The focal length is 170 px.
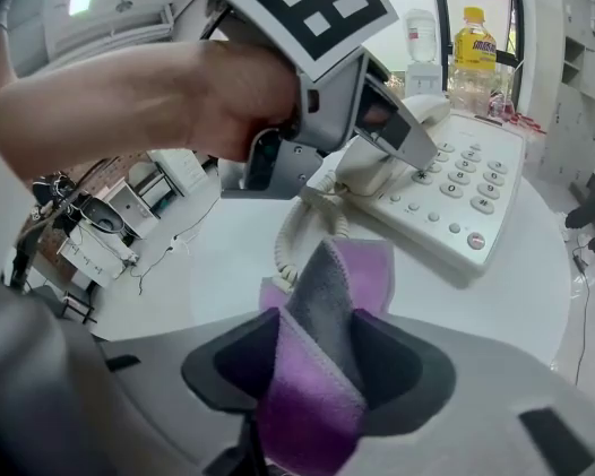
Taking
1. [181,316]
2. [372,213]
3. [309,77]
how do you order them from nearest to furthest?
[309,77], [372,213], [181,316]

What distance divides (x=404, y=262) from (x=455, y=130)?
177 millimetres

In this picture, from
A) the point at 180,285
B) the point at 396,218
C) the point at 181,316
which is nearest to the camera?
the point at 396,218

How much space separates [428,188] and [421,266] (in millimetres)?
69

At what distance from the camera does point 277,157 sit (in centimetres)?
11.4

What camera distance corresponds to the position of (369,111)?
10.2cm

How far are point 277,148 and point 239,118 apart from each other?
34mm

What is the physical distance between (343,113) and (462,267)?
13.4cm

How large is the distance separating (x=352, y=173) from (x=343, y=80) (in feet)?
0.298

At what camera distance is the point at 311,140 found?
10.1 cm

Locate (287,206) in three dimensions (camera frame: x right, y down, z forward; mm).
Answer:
(-12, -40, 211)

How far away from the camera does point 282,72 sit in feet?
0.255

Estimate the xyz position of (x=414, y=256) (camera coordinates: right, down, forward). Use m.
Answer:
(0.094, 0.016, 0.119)

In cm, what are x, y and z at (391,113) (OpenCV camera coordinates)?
(7.1, -9.6, 9.9)

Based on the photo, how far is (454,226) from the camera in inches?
3.74

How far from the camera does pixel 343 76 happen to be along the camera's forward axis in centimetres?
7.2

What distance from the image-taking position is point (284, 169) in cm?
12.1

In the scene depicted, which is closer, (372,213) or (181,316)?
(372,213)

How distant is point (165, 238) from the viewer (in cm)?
172.0

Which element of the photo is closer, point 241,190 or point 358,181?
point 241,190

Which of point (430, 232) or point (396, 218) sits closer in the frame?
point (430, 232)

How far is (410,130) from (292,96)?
0.099 m

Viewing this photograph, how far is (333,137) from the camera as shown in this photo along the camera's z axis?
0.321ft
